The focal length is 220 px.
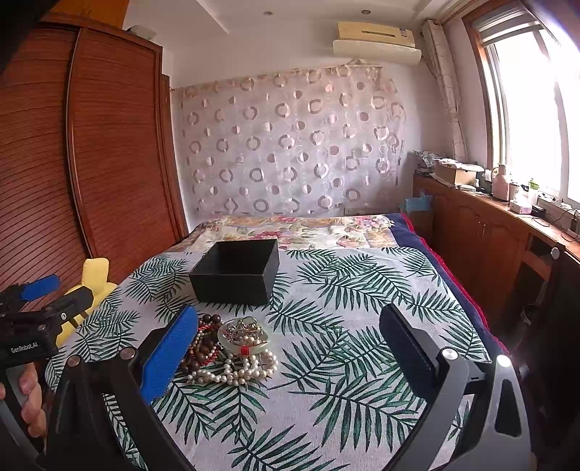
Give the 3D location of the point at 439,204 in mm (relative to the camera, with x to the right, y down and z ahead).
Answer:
(1261, -333, 1538)

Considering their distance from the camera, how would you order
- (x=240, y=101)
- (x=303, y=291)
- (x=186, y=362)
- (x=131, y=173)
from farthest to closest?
(x=240, y=101)
(x=131, y=173)
(x=303, y=291)
(x=186, y=362)

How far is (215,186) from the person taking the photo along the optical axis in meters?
2.250

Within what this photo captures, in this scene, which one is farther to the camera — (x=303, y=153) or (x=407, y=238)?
(x=303, y=153)

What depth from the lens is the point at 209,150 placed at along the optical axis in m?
2.092

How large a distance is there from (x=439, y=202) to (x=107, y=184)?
7.450 feet

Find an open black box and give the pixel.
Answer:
(236, 272)

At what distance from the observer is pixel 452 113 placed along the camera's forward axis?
1358mm

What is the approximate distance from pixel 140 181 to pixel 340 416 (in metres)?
1.370

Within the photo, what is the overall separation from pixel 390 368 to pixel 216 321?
23.5cm

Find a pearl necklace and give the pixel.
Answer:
[239, 371]

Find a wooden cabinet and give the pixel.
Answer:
(489, 232)

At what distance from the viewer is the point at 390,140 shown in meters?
1.863

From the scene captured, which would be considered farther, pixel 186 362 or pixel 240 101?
pixel 240 101

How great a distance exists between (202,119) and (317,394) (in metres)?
2.473

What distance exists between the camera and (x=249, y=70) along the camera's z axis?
5.640 feet

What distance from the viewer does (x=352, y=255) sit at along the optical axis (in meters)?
0.459

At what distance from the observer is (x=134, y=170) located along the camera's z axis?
978mm

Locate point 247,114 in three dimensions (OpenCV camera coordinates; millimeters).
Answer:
(-413, -1284, 1916)

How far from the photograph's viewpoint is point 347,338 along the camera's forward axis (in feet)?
0.867
